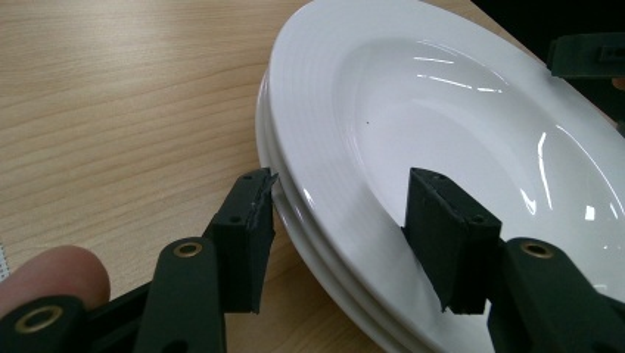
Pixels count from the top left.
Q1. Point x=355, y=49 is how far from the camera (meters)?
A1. 0.159 meters

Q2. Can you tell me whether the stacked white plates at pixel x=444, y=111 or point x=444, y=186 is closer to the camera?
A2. point x=444, y=186

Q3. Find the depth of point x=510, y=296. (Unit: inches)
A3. 2.4 inches

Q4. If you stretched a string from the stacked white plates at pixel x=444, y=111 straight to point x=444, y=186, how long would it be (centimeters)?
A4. 13.0 centimeters

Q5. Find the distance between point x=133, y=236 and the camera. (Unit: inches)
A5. 4.7 inches

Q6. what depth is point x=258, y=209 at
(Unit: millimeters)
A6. 78 millimeters

